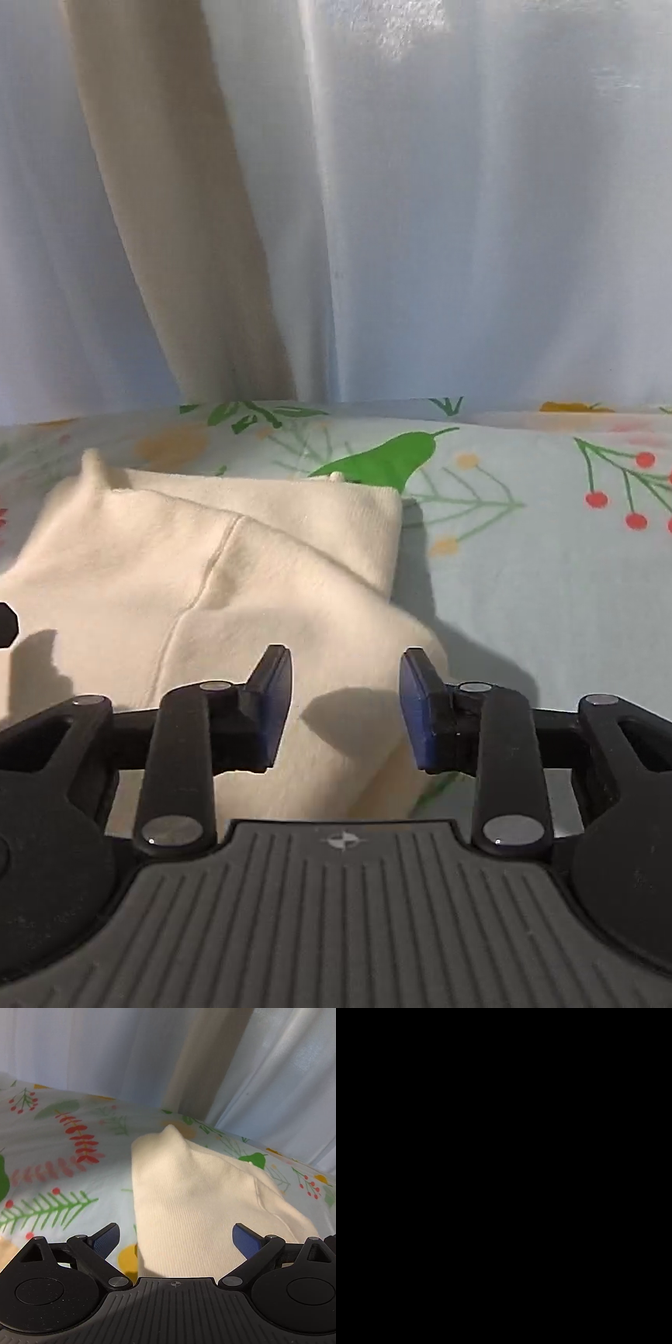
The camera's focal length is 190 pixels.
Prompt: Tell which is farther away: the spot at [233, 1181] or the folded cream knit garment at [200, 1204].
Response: the spot at [233, 1181]

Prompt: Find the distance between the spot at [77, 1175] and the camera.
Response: approx. 213 millimetres

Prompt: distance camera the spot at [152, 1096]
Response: approx. 371 millimetres

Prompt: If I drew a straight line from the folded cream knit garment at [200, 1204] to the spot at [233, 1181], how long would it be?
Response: approx. 80 millimetres

